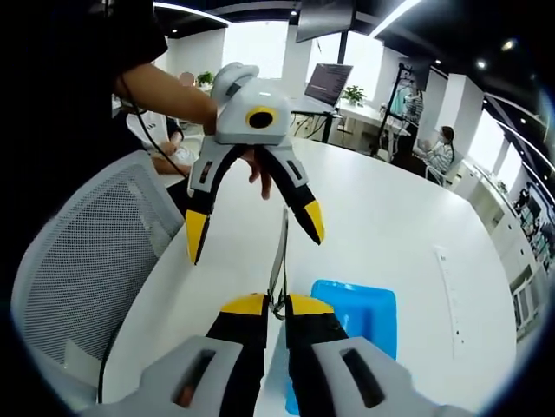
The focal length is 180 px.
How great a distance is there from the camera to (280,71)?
3.10 m

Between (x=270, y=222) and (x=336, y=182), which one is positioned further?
(x=336, y=182)

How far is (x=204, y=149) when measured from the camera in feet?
0.58

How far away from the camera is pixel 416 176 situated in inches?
25.15

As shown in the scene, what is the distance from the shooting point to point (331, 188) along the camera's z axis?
0.46 metres

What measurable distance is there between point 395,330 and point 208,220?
256 mm

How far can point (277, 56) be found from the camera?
9.455ft

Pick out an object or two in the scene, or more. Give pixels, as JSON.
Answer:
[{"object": "tweezers", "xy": [280, 252]}, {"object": "mesh chair", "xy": [94, 261]}]

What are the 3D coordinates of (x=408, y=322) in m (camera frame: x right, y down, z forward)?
(0.220, 0.186, 0.208)

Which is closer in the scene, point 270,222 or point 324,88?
point 270,222

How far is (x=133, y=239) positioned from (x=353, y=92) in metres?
3.22

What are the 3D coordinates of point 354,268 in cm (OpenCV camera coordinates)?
(13.1, 9.7, 28.7)

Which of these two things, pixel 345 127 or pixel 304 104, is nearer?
pixel 304 104

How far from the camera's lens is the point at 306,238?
32.7 centimetres

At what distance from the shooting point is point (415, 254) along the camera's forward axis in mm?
320

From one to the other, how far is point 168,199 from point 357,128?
9.251 ft

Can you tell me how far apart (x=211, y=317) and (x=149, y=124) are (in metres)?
0.94

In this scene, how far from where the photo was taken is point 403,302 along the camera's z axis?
0.777ft
